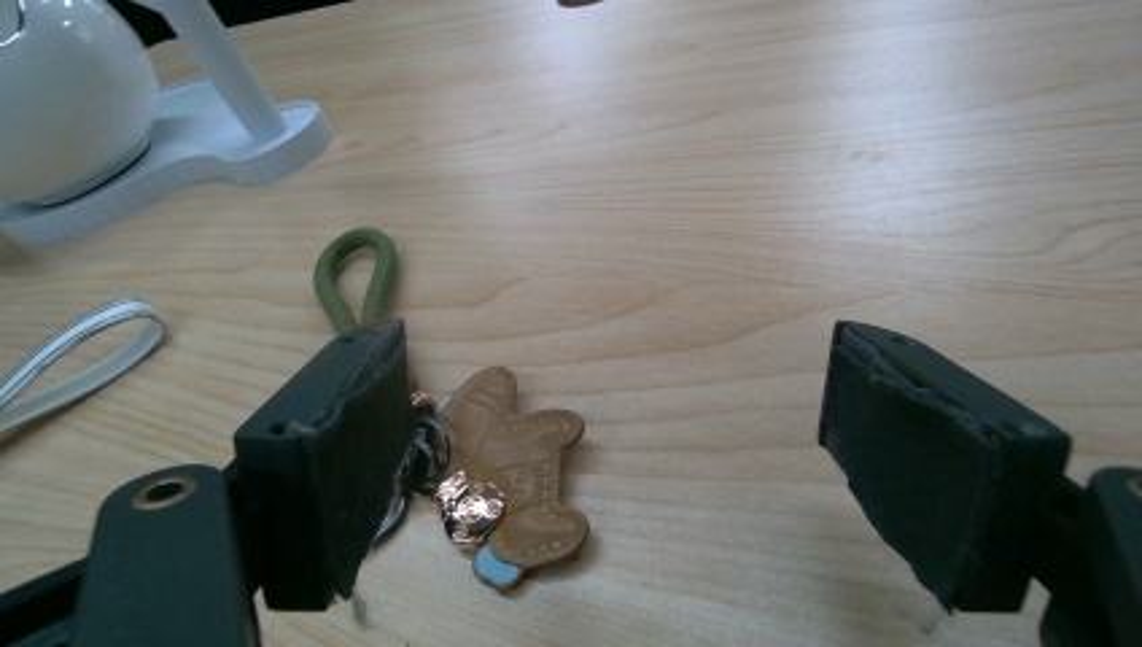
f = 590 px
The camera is 12.2 centimetres above the table.
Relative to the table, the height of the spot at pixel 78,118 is 5.1 centimetres.
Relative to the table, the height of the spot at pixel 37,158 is 4.3 centimetres.
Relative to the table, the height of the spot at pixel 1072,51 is 0.0 centimetres.
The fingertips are 3.7 centimetres off the table.
